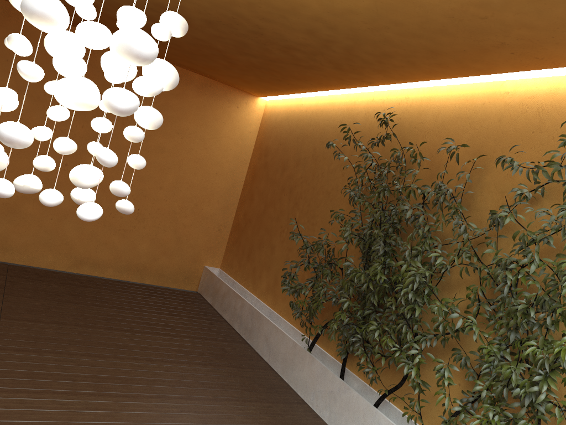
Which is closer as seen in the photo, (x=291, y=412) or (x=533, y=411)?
(x=533, y=411)

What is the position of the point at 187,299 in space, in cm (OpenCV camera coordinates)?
(-130, 118, 663)

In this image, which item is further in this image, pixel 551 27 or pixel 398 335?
pixel 398 335

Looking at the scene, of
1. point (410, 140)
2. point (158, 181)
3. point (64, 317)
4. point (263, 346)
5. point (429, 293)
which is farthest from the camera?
point (158, 181)

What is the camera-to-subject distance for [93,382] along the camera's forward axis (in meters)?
3.66

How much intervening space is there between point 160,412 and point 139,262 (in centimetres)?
355

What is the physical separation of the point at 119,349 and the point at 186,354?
637 mm

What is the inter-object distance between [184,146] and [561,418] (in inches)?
218

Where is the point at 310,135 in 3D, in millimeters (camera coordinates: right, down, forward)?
(330, -923, 5907)

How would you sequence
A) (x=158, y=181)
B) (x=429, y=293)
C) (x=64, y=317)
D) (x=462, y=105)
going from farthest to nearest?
(x=158, y=181) → (x=64, y=317) → (x=462, y=105) → (x=429, y=293)

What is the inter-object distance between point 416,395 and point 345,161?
2.44 metres

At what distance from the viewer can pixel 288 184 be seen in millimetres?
6111

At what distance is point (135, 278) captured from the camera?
6809 millimetres

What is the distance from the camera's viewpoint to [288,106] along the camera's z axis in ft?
21.6

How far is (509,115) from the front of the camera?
3.51 m

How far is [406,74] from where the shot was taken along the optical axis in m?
4.13

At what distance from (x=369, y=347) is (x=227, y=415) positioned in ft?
4.05

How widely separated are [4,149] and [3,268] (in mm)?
1409

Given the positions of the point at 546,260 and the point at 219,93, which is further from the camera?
the point at 219,93

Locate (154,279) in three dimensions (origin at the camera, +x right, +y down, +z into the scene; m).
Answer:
(-1.82, 0.94, 6.93)

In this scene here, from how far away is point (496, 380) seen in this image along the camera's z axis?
292cm

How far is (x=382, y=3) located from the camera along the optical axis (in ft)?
9.55

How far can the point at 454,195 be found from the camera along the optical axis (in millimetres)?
3777
